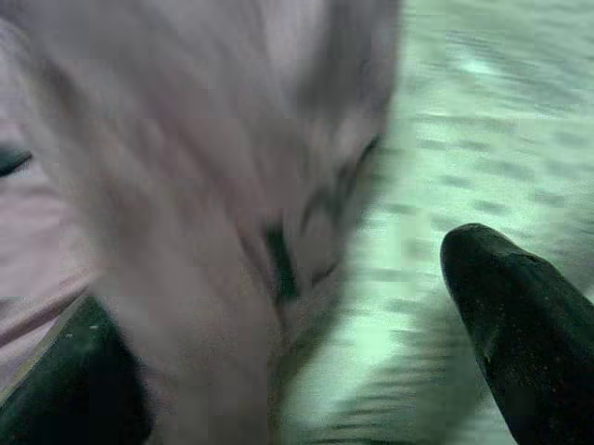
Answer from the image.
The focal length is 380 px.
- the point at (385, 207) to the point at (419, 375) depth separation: 2.3 centimeters
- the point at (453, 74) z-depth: 17.5 centimeters
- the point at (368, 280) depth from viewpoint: 12.9 centimeters
